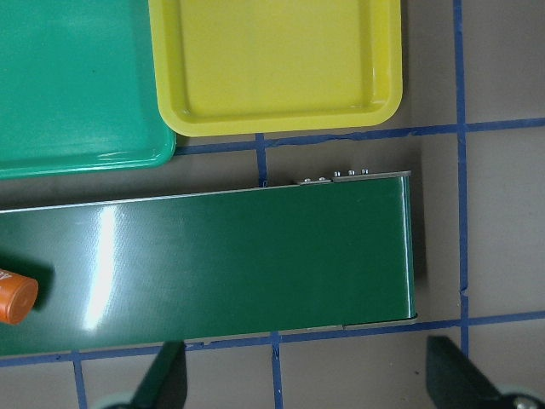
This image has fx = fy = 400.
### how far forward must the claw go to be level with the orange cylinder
21.2 centimeters

